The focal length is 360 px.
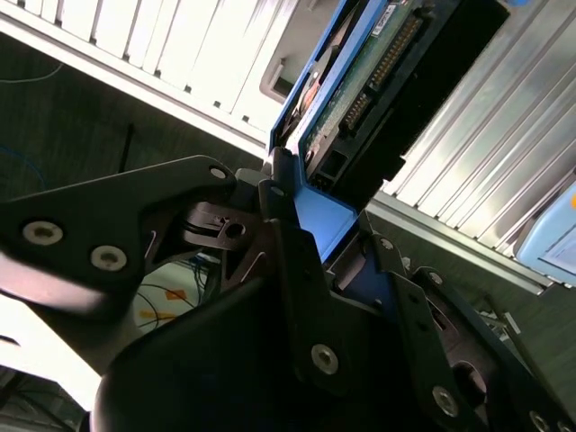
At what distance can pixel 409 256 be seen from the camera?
1.62 metres

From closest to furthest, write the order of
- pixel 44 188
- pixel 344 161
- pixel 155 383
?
pixel 155 383 → pixel 344 161 → pixel 44 188

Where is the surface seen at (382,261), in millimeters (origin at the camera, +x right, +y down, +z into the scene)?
(31, 15, 115)

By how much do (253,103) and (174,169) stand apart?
37.7cm

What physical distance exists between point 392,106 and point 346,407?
0.298 feet

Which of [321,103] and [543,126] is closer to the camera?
[321,103]

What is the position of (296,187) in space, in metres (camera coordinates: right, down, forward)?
(0.003, -0.010, 0.133)

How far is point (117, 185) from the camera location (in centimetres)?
8.6

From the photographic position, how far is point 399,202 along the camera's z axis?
20.73 inches

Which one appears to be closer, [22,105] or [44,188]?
[22,105]

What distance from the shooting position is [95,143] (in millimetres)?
1354

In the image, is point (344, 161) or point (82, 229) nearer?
point (82, 229)

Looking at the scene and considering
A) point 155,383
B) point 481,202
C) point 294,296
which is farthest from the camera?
point 481,202

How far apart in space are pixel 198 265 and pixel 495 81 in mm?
1210

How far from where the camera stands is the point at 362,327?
8.9 centimetres

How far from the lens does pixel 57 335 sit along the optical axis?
64 millimetres

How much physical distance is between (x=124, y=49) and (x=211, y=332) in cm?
45.6

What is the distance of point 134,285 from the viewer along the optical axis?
6.8 centimetres

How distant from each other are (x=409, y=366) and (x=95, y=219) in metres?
0.07

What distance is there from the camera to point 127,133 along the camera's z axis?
1.33 m

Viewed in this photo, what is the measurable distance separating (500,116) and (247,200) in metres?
0.47

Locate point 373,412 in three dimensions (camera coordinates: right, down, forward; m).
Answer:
(0.017, 0.039, 0.070)

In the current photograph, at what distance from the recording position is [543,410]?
0.287 feet
